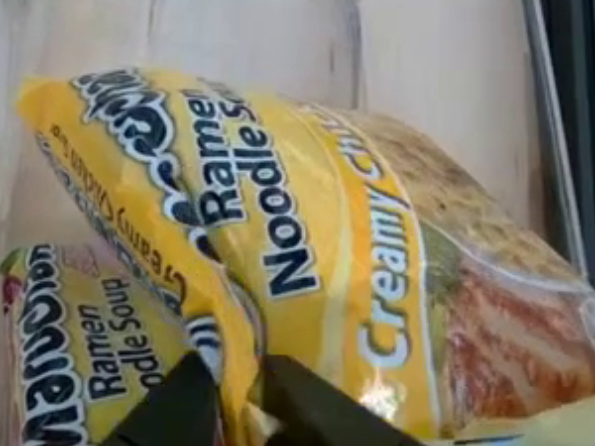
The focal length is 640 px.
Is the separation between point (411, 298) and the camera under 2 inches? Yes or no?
no
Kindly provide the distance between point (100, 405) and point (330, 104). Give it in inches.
7.4 inches
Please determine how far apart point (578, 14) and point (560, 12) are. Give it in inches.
0.3 inches
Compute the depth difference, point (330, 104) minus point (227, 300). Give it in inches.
7.0 inches
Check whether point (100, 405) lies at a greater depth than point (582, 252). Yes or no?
no
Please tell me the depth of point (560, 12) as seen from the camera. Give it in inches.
13.5 inches
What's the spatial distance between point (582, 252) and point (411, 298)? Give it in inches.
8.0 inches
